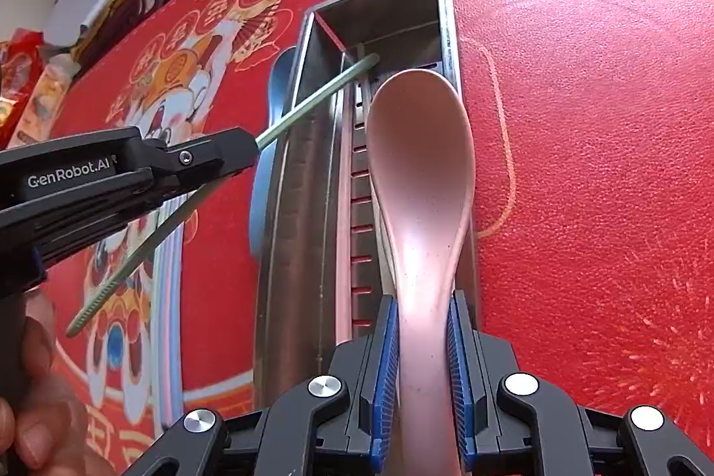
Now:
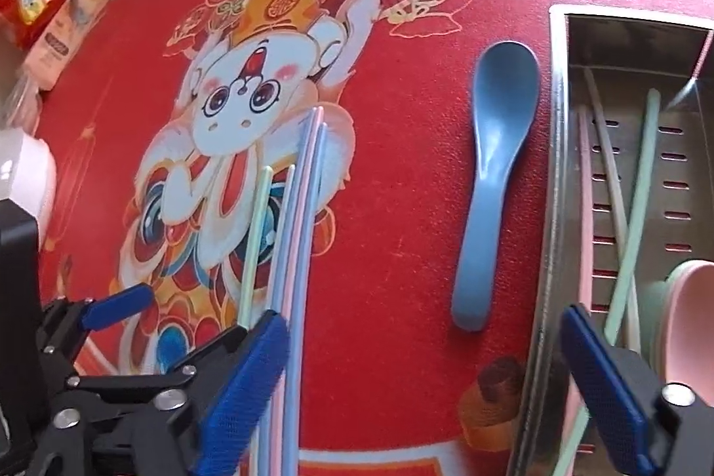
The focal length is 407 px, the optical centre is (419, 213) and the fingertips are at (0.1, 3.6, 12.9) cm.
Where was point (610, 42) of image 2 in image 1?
[379, 16]
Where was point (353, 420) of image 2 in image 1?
[211, 359]
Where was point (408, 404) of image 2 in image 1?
[240, 337]
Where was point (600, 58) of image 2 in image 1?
[374, 32]
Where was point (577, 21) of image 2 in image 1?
[328, 12]
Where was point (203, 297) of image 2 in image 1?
[130, 296]
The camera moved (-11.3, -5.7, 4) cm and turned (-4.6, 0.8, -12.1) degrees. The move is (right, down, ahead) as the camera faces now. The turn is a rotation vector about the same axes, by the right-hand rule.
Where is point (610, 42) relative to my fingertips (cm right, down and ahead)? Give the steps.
In image 1: (379, 16)
Lens distortion: too large to triangulate
Estimated depth ≈ 18.5 cm
Right of the camera ≈ 10.2 cm
Down from the camera ≈ -9.1 cm
From the fingertips = (right, down, depth) − fingertips = (10.2, -9.1, 18.5) − (0.1, 3.6, 12.9) = (10.1, -12.7, 5.6) cm
Between the fingers? no
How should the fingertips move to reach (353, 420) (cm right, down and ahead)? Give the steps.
In image 1: (211, 359)
Lens distortion: too large to triangulate
Estimated depth ≈ 17.8 cm
Right of the camera ≈ -3.2 cm
Down from the camera ≈ 10.1 cm
From the fingertips = (right, down, depth) − fingertips = (-3.2, 10.1, 17.8) − (0.1, 3.6, 12.9) = (-3.3, 6.5, 4.9) cm
Between the fingers? no
